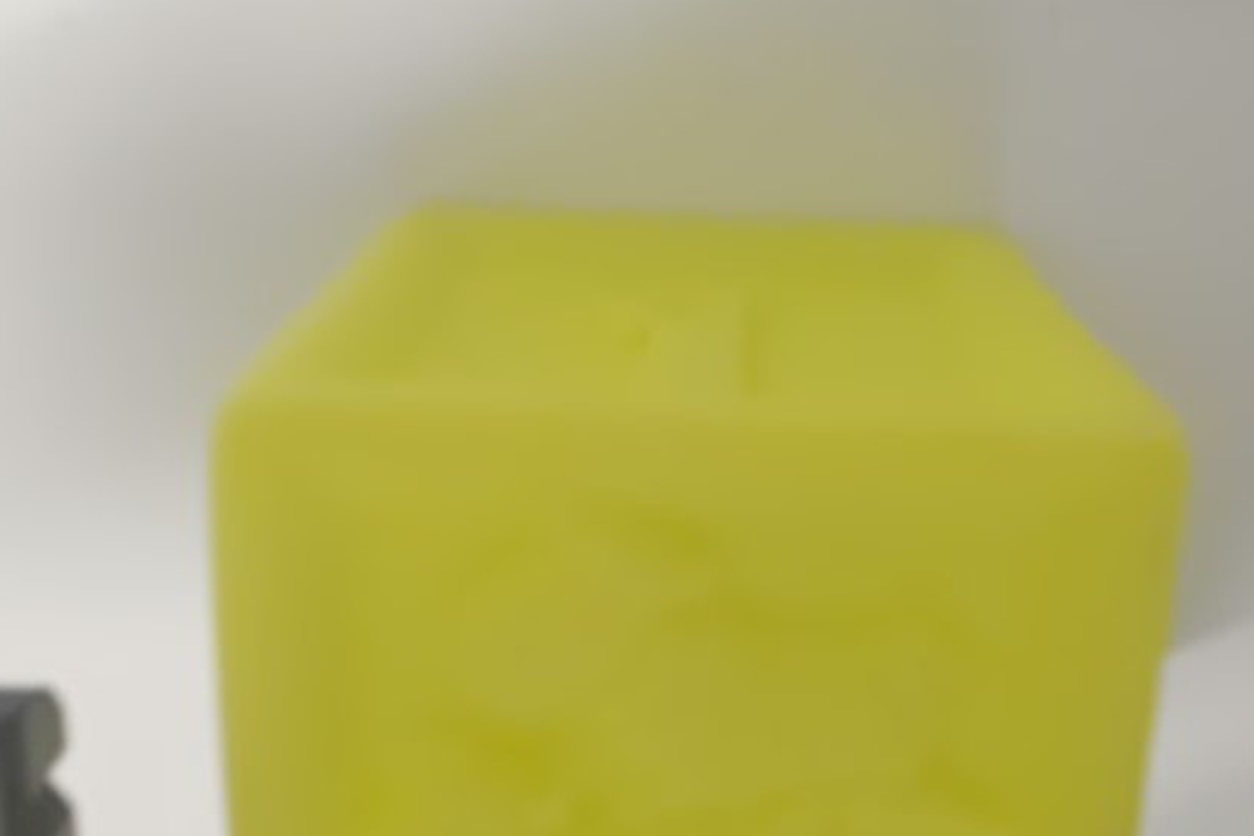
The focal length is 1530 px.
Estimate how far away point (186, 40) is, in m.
0.130
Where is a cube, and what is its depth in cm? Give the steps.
Position in the image: (698, 573)
Edges: (222, 633), (1164, 633)
Size in the image = 1164 - 222 = 942 px
Physical size ≈ 5.6 cm
Distance = focal length · physical size / size in the image = 1530 · 5.6 / 942 = 9.1 cm
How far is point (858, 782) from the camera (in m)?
0.093
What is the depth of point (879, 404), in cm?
9.0
